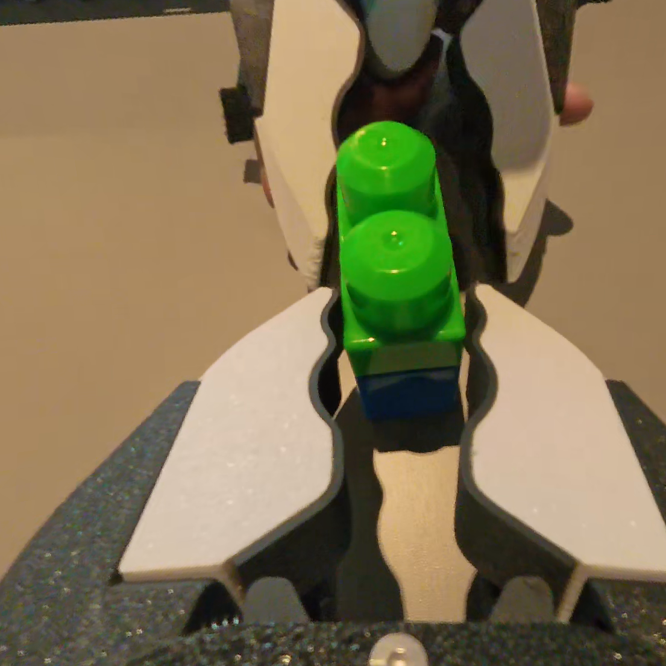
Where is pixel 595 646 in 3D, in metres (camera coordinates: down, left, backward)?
(0.033, -0.028, -0.046)

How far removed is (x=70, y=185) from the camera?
0.253 metres

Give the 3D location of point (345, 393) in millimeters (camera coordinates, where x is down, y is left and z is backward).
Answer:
(23, -7, -178)

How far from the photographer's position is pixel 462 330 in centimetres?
11.9

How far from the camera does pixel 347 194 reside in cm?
13.2

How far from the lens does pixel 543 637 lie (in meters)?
0.048

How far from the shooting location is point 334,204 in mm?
159

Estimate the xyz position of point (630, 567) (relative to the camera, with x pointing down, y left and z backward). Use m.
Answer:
(0.030, -0.038, -0.056)

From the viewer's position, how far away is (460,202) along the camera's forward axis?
21.3cm

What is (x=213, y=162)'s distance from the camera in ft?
0.815

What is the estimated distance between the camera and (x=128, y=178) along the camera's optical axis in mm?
250

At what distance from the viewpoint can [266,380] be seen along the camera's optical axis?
0.095 m
